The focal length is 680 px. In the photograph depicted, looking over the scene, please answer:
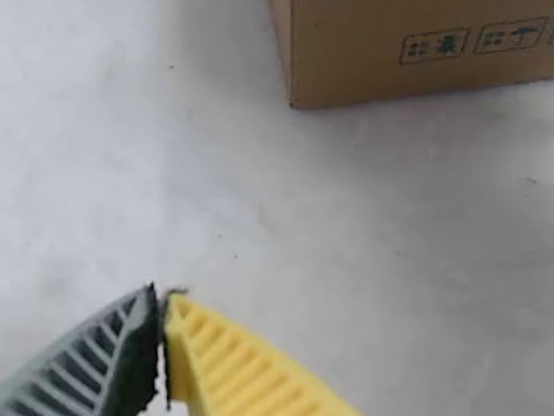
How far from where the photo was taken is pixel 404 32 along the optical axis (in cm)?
20.0

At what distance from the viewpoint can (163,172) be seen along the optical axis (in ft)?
0.685

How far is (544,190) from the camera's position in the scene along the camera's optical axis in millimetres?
206

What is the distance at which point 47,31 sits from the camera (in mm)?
239

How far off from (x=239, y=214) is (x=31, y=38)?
0.106 meters

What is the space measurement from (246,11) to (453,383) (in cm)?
14.1

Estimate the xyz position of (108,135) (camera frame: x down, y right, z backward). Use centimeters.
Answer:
(-2.3, -5.4, -21.6)

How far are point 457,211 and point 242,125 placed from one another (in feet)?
0.228

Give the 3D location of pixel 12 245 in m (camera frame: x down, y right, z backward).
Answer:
(0.011, -0.078, -0.196)

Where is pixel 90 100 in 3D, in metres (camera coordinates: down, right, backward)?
(-0.036, -0.062, -0.223)

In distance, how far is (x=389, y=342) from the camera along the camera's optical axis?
0.184 m

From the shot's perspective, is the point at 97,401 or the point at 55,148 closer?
the point at 97,401

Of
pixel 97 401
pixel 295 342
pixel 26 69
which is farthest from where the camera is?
pixel 26 69

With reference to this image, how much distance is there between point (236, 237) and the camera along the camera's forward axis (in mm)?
198

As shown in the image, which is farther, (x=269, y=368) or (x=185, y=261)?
(x=185, y=261)

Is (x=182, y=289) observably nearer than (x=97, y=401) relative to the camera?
No

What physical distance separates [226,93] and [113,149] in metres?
0.042

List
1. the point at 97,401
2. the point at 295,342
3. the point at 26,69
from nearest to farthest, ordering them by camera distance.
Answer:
the point at 97,401
the point at 295,342
the point at 26,69

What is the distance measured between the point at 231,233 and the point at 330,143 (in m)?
0.043

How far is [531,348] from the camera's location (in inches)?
7.23

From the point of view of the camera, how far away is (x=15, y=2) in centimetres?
24.7

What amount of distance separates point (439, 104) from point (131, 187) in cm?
10.0

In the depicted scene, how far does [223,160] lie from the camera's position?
8.31 inches
